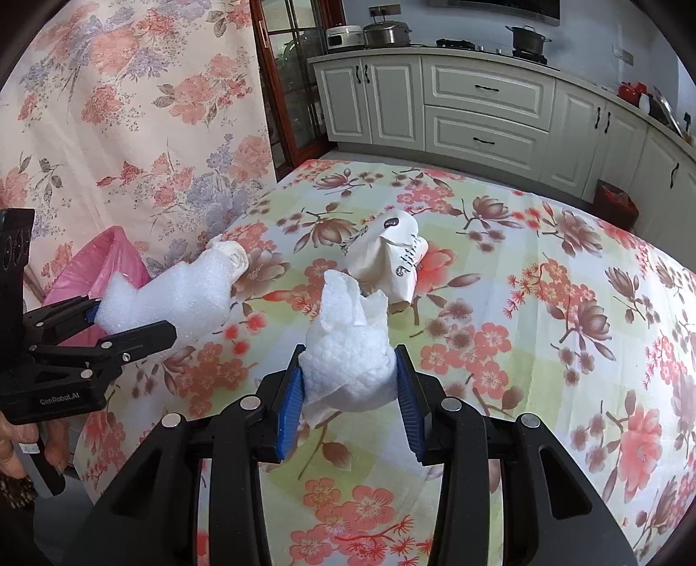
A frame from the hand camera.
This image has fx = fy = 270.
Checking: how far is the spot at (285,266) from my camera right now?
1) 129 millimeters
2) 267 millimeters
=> 2)
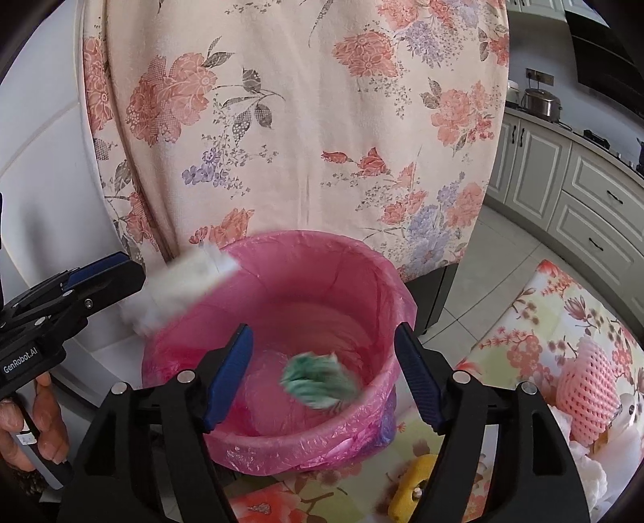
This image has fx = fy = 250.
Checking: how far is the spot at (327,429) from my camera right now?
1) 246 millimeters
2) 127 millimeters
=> 2)
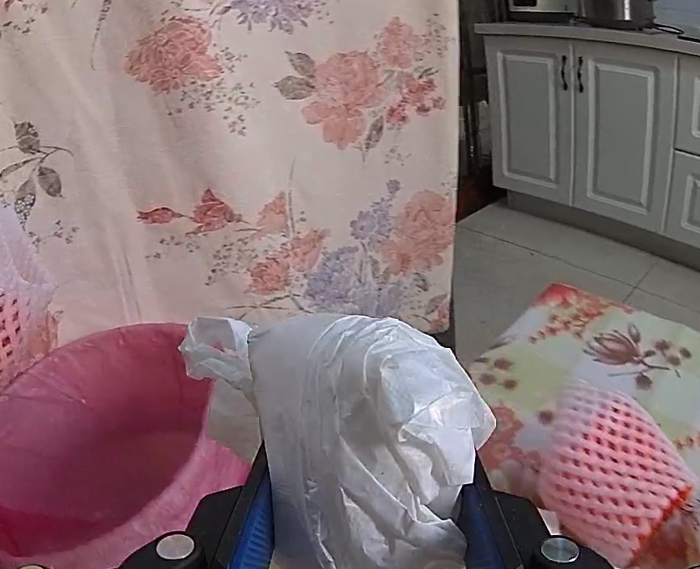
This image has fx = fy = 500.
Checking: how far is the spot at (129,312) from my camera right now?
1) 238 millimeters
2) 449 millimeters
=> 2)
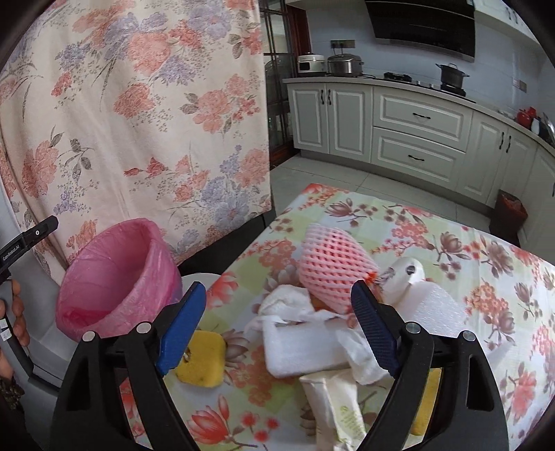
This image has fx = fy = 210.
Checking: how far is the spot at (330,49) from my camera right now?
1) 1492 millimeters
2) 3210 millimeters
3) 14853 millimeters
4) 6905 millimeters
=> 1)
